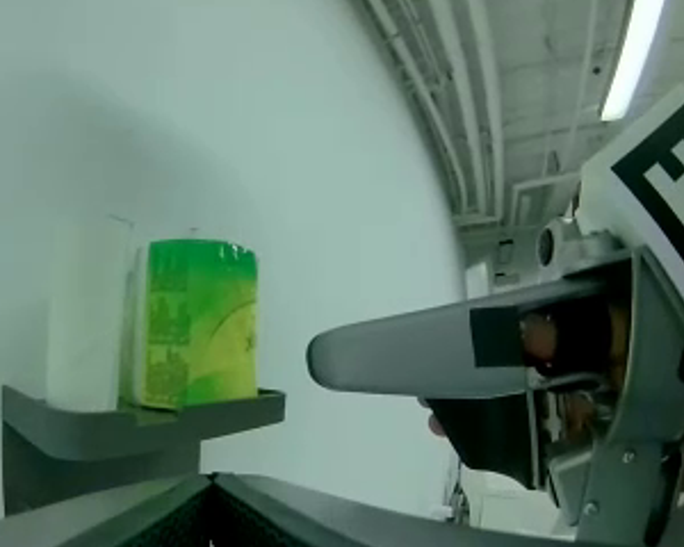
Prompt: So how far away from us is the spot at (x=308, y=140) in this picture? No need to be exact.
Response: That's 546 mm.

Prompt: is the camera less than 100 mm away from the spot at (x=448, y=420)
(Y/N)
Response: N

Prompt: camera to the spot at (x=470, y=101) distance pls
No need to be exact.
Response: That's 2076 mm.

